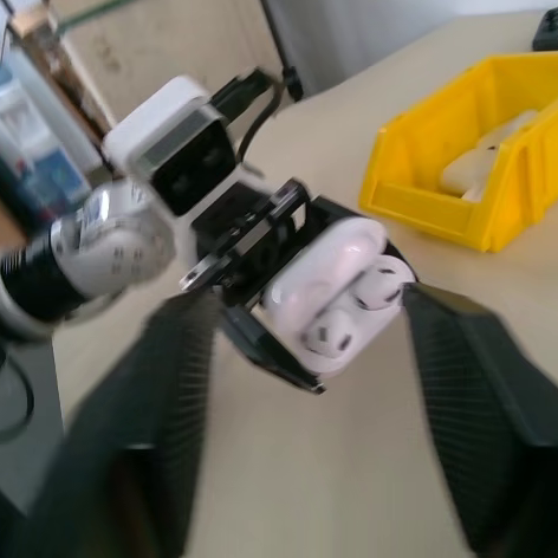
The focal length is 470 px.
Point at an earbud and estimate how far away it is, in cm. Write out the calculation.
Position in the image: (332, 333)
Edge pixels: (315, 351), (349, 317)
Size in the image = sqrt((349 - 315)^2 + (351 - 317)^2) = 48 px
Physical size: about 1.9 cm
Depth = focal length * physical size / size in the image = 470 * 1.9 / 48 = 18.6 cm
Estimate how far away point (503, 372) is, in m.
0.07
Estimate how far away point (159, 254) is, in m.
0.29
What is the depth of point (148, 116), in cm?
21.3
